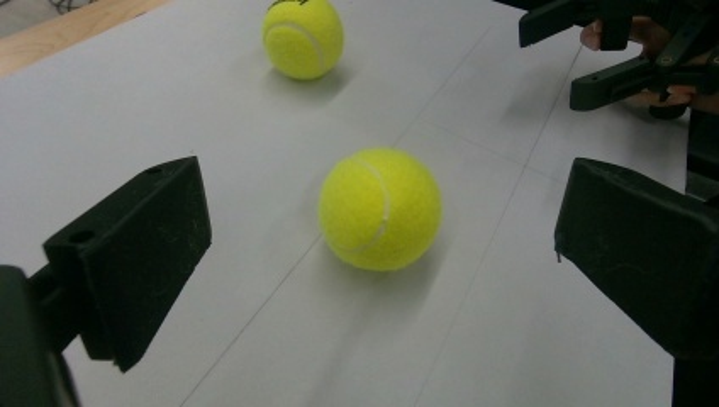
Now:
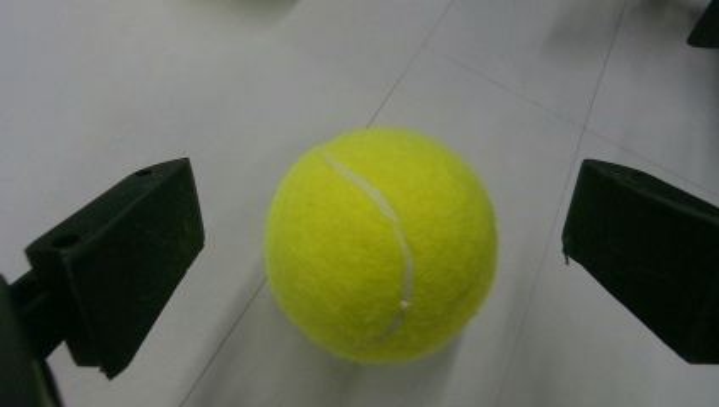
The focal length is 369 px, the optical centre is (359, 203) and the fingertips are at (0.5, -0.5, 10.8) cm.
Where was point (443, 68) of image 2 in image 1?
[430, 130]
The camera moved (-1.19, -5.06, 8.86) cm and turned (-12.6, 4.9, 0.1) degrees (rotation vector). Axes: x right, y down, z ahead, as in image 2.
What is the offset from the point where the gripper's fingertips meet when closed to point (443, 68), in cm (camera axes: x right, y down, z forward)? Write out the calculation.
Match in image 1: (430, 130)
Lens distortion: small
Without the rotation = (430, 130) rotated by (12.6, -4.9, -0.1) degrees = (401, 42)
Parallax in x = 401 - 443 = -42 px
Pixels from centre = 401 - 359 = 42 px
Depth = (focal length · move right - pixels from centre · move ahead) / parallax = (369 · (-1.19) - 42 · 8.86) / (-42) = (-439.11 - 372.12) / (-42) = -811.23 / (-42) = 19.3 cm
Right of the camera = (x - centre x) · depth / focal length = (443 - 359) · 19.3 / 369 = 4.4 cm
Down from the camera = (y - centre y) · depth / focal length = (68 - 203) · 19.3 / 369 = -7.1 cm
Offset = (right, down, depth) - fingertips = (4.4, -7.1, 19.3) - (0.5, -0.5, 10.8) = (3.9, -6.6, 8.5) cm
Between the fingers? no
